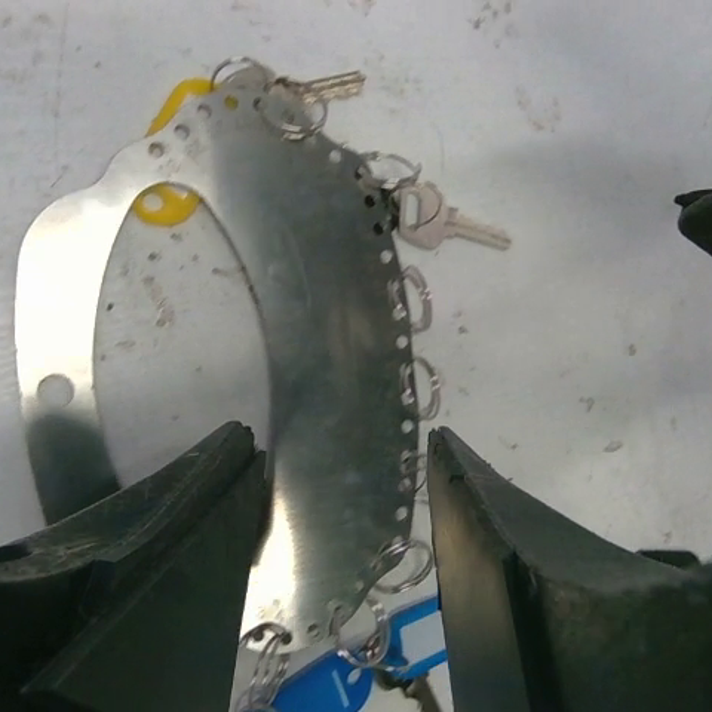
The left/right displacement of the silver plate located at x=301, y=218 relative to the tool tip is 0.015 meters left.
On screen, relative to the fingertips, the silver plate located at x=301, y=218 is higher.
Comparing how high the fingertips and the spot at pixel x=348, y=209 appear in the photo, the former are lower.
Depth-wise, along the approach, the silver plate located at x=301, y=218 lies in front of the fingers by 0.087 meters.
